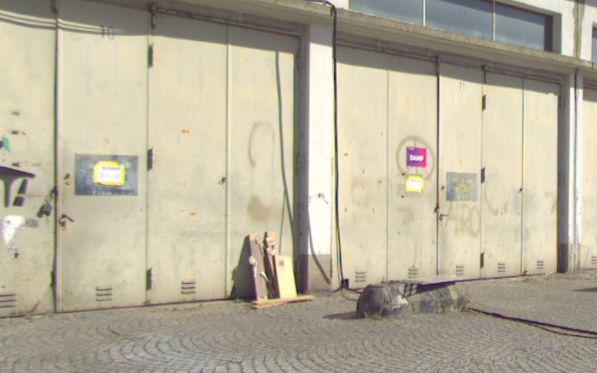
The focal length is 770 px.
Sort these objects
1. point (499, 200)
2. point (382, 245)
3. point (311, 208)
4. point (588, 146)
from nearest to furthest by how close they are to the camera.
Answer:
point (311, 208) < point (382, 245) < point (499, 200) < point (588, 146)

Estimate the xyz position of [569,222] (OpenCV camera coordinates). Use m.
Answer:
(5.21, 0.66, 14.18)

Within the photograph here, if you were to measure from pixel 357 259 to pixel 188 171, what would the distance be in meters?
2.97

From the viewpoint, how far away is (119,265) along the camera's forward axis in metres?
9.51

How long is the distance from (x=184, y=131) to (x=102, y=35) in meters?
1.48

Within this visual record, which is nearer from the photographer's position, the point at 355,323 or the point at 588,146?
the point at 355,323

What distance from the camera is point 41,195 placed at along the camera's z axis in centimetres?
908

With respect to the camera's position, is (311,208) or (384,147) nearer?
(311,208)

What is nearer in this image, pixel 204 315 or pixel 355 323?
pixel 355 323

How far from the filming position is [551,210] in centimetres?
1403

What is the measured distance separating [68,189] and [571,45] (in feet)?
31.8

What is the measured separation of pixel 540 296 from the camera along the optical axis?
10.6 m

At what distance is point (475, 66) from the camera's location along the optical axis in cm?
1293

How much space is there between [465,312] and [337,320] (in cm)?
168

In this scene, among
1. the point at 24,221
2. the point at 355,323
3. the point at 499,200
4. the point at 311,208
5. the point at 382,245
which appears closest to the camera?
the point at 355,323

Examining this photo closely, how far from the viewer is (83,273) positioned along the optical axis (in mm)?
9293

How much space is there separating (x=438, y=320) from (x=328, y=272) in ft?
9.34

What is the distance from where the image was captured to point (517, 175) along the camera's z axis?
13469mm

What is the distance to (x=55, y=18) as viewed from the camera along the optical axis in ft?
30.1

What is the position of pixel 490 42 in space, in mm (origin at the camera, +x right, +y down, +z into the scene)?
(3198, -2300, 12496)

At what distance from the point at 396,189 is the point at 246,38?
10.8ft

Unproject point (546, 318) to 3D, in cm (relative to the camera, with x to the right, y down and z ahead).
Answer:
(292, 150, 870)

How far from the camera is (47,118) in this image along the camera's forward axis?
9.15m
